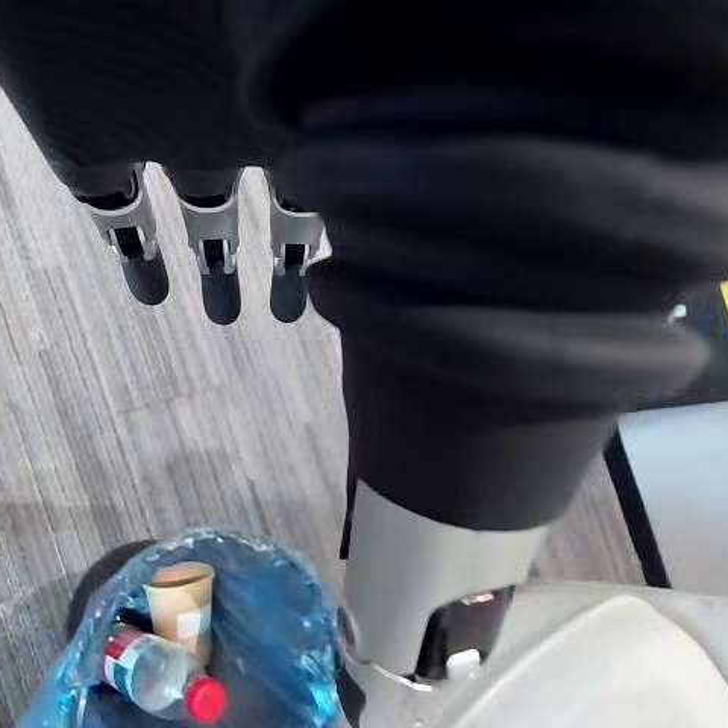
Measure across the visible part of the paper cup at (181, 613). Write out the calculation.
Physical span ≈ 6.2 cm
Edge pixels: (150, 613), (210, 613)
Apparent span = 210 − 150 = 60 px
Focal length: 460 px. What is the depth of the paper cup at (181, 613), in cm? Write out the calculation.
Distance from the camera = focal length × physical span / apparent span = 460 × 6.2 / 60 = 47.5 cm
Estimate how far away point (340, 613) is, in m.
0.09
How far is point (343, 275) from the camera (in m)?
0.06
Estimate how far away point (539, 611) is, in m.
0.43
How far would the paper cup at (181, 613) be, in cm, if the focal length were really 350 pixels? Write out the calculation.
Distance from the camera = focal length × physical span / apparent span = 350 × 6.2 / 60 = 36.2 cm
